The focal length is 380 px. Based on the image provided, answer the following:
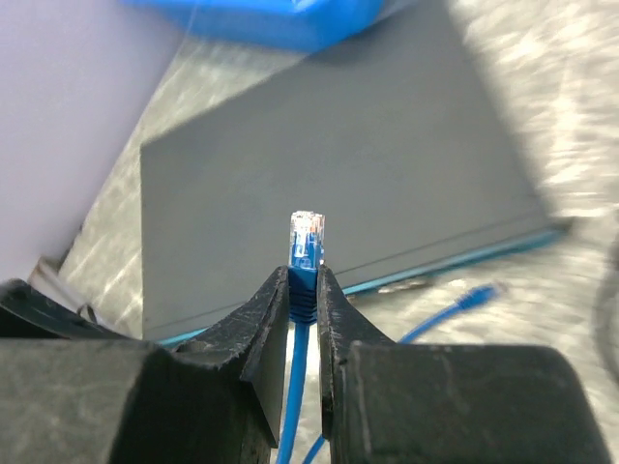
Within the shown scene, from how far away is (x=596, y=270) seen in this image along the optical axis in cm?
31.8

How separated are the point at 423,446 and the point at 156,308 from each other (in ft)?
1.545

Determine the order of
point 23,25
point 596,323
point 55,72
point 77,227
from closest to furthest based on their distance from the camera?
1. point 596,323
2. point 23,25
3. point 55,72
4. point 77,227

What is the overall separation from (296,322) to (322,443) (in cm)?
27.7

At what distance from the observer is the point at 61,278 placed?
607 millimetres

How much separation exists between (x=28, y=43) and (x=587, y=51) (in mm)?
689

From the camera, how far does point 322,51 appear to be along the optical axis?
1.497 feet

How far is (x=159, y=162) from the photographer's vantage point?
519mm

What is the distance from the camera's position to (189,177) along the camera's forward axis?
0.488 meters

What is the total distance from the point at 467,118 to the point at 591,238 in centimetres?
15.1

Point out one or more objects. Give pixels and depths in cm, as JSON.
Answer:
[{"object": "large grey switch", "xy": [338, 174], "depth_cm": 39.8}, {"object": "blue plug", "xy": [307, 235], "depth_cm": 14.6}]

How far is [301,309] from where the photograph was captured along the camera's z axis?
14.9 centimetres

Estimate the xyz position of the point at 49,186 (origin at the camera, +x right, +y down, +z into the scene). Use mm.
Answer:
(-430, -71, 607)

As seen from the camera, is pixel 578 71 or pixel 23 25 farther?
pixel 23 25

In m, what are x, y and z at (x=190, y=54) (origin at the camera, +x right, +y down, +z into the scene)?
(-0.212, -0.294, 0.633)

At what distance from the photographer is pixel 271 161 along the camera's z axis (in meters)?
0.440

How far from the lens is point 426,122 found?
37.3 cm

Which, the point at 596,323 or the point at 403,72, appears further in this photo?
the point at 403,72
